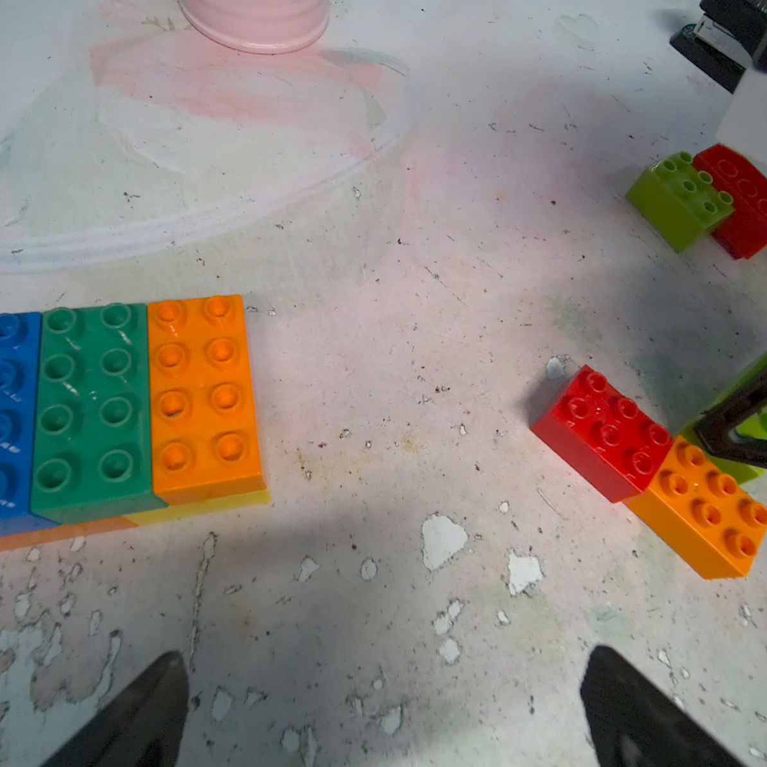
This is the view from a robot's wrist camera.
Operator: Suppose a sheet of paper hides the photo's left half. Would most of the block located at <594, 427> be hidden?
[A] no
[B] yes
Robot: [A] no
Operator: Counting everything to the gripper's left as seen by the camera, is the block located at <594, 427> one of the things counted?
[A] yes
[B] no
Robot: [B] no
